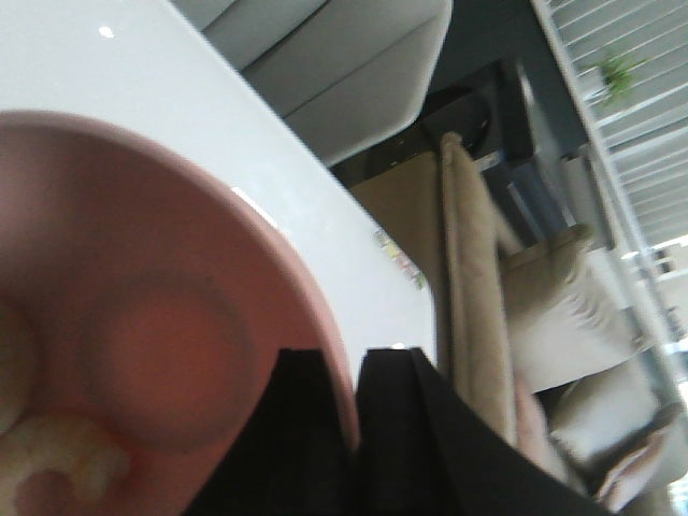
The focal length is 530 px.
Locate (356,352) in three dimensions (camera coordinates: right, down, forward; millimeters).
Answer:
(18, 123, 611)

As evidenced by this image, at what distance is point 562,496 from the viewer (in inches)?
2.84

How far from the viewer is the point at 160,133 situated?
46.0 cm

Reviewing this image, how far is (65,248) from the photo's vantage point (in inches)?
6.34

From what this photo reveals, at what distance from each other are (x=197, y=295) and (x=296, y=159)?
48.5cm

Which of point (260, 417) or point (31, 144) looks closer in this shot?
point (260, 417)

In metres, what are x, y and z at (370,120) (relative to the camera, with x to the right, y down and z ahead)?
(0.057, -0.242, 1.028)

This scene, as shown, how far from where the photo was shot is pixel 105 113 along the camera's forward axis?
41.8 cm

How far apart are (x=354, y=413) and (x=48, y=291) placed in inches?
4.66

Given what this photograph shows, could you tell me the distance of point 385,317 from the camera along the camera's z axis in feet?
2.310

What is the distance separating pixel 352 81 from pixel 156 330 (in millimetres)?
936

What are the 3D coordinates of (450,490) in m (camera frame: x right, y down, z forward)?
(0.015, 0.034, 0.073)

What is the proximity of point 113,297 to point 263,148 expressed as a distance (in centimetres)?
43.4

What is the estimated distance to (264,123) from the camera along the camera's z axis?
1.999 feet

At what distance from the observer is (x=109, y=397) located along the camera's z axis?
0.175 m

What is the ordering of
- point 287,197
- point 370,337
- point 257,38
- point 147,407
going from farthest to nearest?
point 257,38
point 370,337
point 287,197
point 147,407

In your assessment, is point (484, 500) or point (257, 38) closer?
point (484, 500)

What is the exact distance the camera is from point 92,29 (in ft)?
1.430

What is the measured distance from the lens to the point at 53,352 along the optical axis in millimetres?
171

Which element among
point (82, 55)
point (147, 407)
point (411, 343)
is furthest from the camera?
point (411, 343)

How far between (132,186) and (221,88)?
1.457ft

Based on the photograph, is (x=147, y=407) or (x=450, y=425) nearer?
(x=450, y=425)
